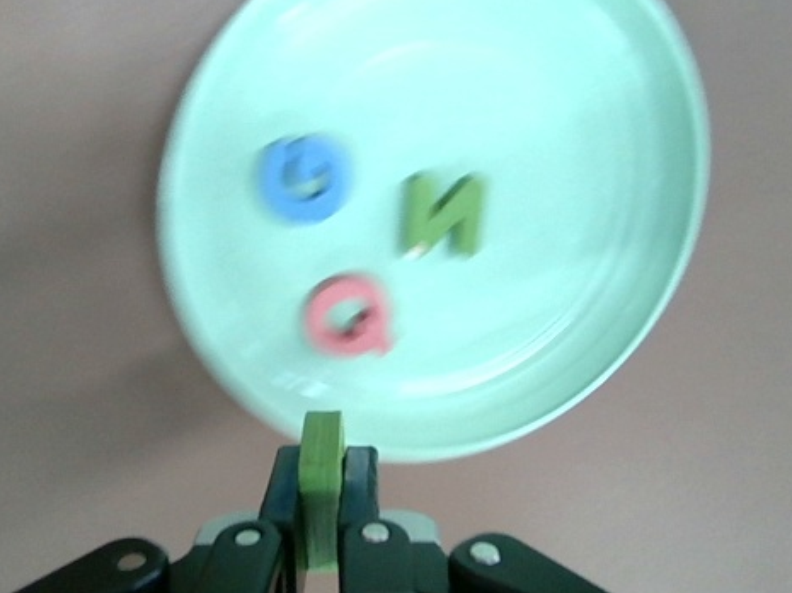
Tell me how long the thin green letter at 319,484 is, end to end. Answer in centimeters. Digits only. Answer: 3.4
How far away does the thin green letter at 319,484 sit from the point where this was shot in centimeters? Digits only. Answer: 13.6
